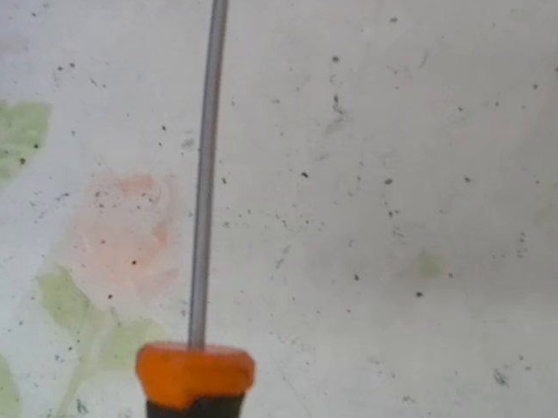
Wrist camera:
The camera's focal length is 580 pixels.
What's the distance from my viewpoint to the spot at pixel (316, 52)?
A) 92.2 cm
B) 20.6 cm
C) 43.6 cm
B)
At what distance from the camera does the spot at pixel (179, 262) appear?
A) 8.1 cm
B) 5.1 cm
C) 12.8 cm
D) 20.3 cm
D)
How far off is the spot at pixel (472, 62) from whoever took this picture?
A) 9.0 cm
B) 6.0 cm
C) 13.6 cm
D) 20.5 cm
D)
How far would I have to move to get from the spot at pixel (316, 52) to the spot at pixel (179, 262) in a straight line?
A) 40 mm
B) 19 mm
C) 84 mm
C)
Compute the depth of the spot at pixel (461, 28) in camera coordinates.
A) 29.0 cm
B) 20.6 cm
B)
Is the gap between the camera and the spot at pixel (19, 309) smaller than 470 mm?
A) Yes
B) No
A)
